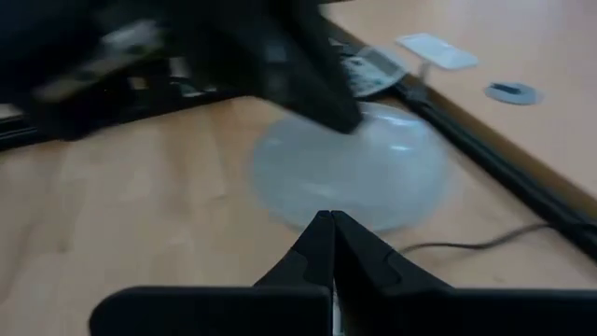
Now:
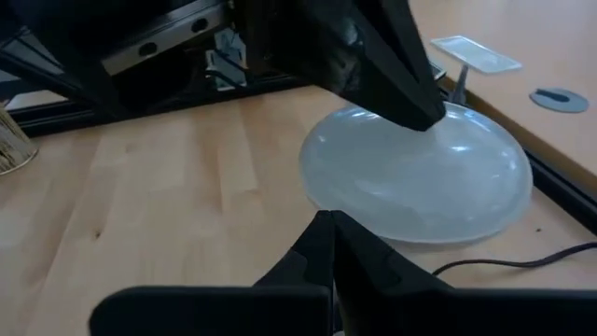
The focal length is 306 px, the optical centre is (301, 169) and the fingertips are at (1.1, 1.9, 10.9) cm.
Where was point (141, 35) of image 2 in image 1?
[80, 64]
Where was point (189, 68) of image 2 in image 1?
[130, 90]
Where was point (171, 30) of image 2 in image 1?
[107, 58]
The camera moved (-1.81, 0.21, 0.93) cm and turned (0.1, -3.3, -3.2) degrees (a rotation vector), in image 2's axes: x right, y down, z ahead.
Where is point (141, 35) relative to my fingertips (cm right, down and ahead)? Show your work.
Match in image 1: (80, 64)
Lens distortion: small
Without the rotation = (80, 64) rotated by (-0.1, 3.3, 3.2) degrees = (112, 57)
Parallax in x = 112 - 141 = -29 px
Pixels from centre = 112 - 301 = -189 px
Depth = (focal length * move right - pixels from centre * move ahead) / parallax = (306 * (-1.81) - (-189) * 0.93) / (-29) = (-553.86 - (-175.77)) / (-29) = -378.09 / (-29) = 13.0 cm
Right of the camera = (x - centre x) * depth / focal length = (141 - 301) * 13.0 / 306 = -6.8 cm
Down from the camera = (y - centre y) * depth / focal length = (35 - 169) * 13.0 / 306 = -5.7 cm
Offset = (right, down, depth) - fingertips = (-6.8, -5.7, 13.0) - (1.1, 1.9, 10.9) = (-7.9, -7.6, 2.1) cm
Between the fingers? no
